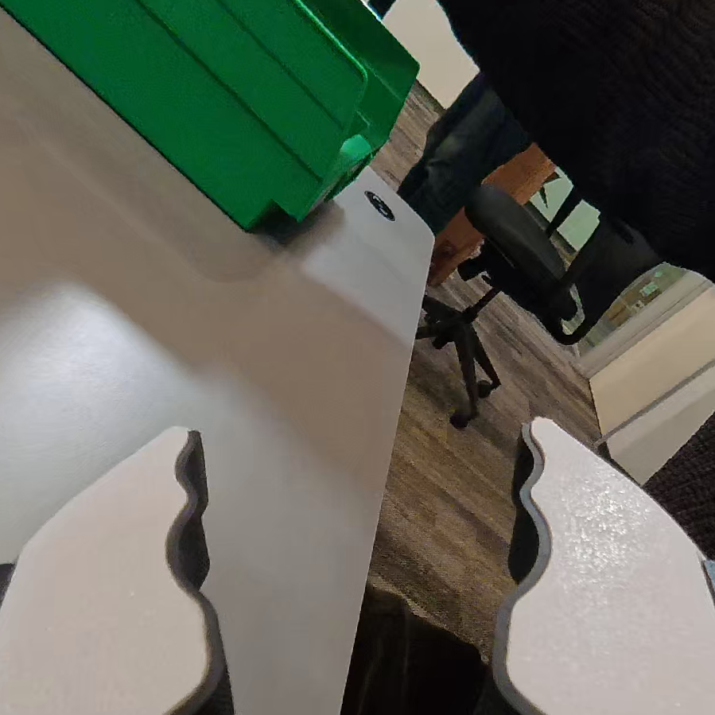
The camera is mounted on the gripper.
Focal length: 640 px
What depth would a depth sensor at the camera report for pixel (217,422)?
Around 242 mm.

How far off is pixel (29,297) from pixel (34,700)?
Around 182 mm.

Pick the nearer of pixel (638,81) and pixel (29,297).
Pixel (29,297).

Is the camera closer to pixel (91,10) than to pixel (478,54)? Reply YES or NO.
YES.

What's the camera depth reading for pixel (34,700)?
Around 65 mm.

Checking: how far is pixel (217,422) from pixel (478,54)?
Around 300 mm.

